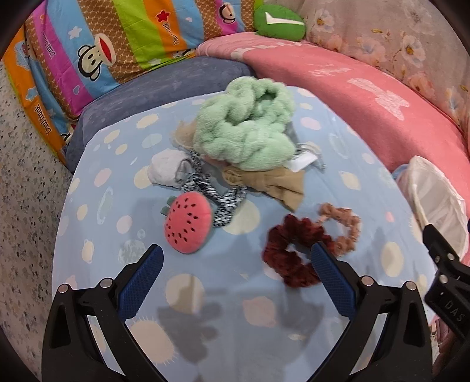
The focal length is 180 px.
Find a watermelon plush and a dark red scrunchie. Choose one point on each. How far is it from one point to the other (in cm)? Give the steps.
Watermelon plush: at (188, 223), depth: about 19.5 cm
Dark red scrunchie: at (305, 232), depth: about 18.0 cm
Offset in the image plane: about 12.8 cm
Depth offset = 19.5 - 18.0 = 1.5 cm
Distance = sqrt(offset in the image plane^2 + depth offset^2) = sqrt(12.8^2 + 1.5^2) = 12.9 cm
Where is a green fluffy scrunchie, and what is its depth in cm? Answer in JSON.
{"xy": [240, 125], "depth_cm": 18.1}
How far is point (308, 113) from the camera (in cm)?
36.6
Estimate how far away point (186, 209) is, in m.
0.198
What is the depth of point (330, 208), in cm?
21.5
